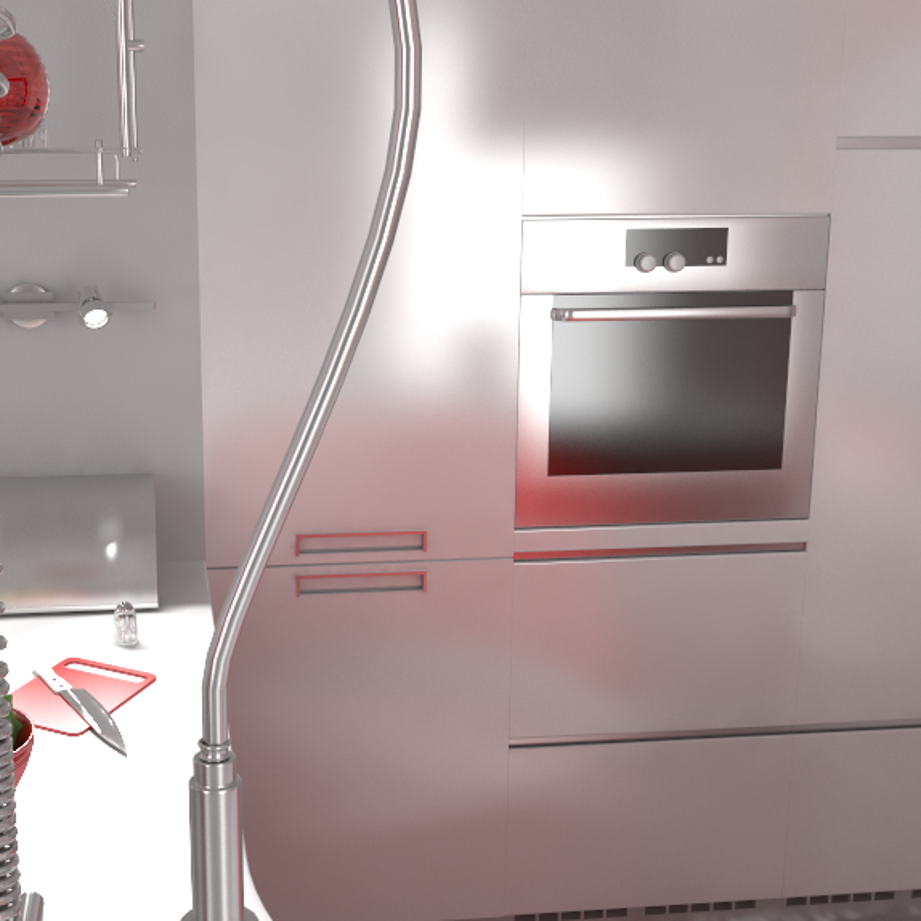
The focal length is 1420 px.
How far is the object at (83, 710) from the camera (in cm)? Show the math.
Edge pixels: (33, 665), (126, 754)
Actual span ≈ 17.7 cm
Apparent span = √((126 − 33)² + (754 − 665)²) = 129 px
Distance from the camera = focal length × actual span / apparent span = 1420 × 17.7 / 129 = 194.8 cm
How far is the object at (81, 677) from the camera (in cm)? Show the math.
Edge pixels: (12, 701), (154, 676)
Actual span ≈ 20.4 cm
Apparent span = √((154 − 12)² + (701 − 676)²) = 144 px
Distance from the camera = focal length × actual span / apparent span = 1420 × 20.4 / 144 = 201.2 cm
